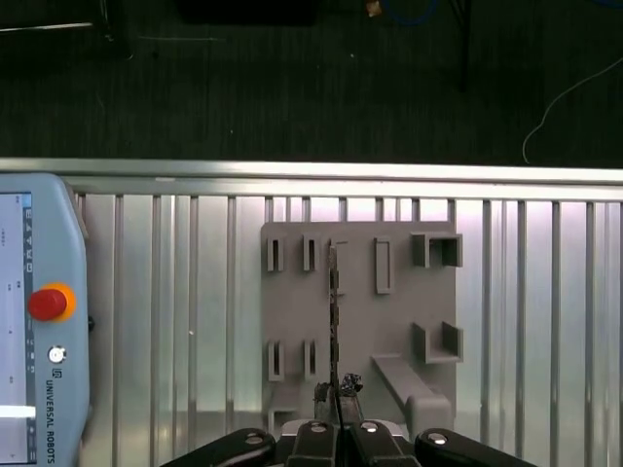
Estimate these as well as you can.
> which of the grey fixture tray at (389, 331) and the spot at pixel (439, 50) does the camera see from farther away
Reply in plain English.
The spot at pixel (439, 50) is further.
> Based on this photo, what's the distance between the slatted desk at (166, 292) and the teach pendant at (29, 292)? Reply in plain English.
Approximately 4.9 inches.
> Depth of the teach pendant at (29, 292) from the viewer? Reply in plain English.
It's 14.3 inches away.
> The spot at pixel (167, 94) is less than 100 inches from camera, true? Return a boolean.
true
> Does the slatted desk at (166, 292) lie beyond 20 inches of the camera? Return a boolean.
false
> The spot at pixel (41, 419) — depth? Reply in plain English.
It's roughly 14.3 inches from the lens.
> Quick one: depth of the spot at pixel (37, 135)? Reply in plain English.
Maybe 47.5 inches.
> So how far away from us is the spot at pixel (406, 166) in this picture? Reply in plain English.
16.4 inches or so.
